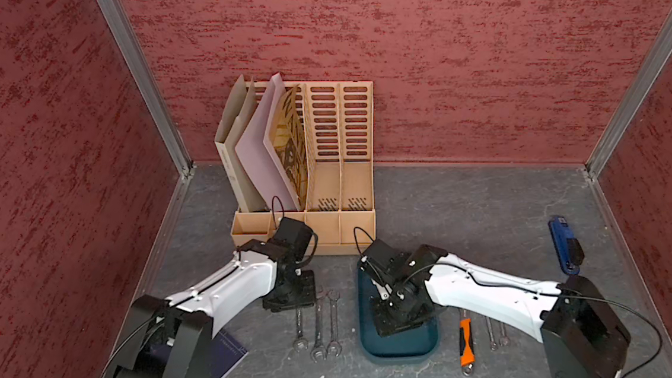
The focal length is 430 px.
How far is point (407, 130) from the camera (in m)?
1.179
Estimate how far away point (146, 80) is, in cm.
102.7
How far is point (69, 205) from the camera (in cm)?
79.5
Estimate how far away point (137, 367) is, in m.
0.463
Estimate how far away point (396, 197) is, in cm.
116.7
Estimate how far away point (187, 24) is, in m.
0.945
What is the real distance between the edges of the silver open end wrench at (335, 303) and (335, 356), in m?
0.112
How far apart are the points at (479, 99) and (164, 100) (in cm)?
80.6
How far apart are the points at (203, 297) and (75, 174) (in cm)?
49.4
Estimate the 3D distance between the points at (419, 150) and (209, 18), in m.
0.628
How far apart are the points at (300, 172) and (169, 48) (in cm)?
40.9
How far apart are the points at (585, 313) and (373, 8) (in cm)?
71.6
